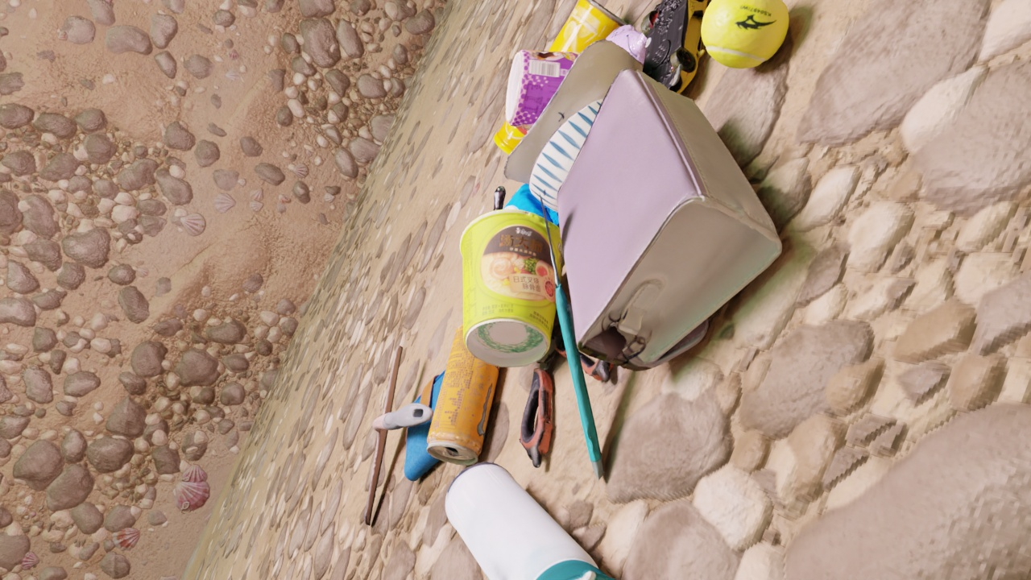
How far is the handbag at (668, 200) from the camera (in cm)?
55.7
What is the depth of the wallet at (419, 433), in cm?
87.9
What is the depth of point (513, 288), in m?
0.657
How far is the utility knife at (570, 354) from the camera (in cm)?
56.6
